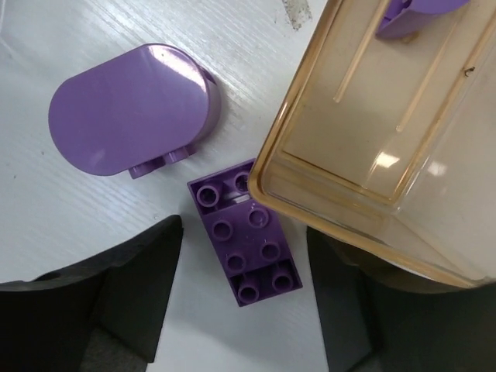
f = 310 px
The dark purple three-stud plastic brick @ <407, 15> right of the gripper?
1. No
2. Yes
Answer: 2.
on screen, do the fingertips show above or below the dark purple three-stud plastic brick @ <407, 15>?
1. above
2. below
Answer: 2.
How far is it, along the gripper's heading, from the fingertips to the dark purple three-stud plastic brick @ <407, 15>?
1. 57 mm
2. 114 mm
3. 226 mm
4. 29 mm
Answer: 4.
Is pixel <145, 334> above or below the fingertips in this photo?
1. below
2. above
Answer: 1.
